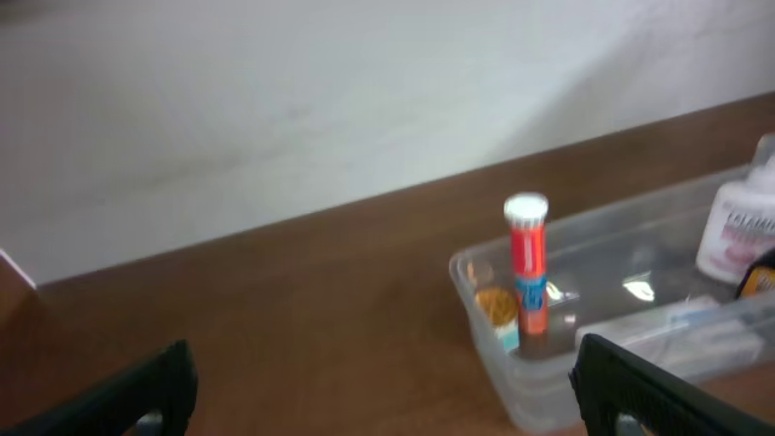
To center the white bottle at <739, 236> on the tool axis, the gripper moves 31.9 centimeters right and 9.8 centimeters down.
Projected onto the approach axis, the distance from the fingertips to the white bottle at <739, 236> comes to 24.0 centimeters.
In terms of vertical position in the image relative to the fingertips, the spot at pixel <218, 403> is further down.
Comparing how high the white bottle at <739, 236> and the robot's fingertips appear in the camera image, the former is higher.
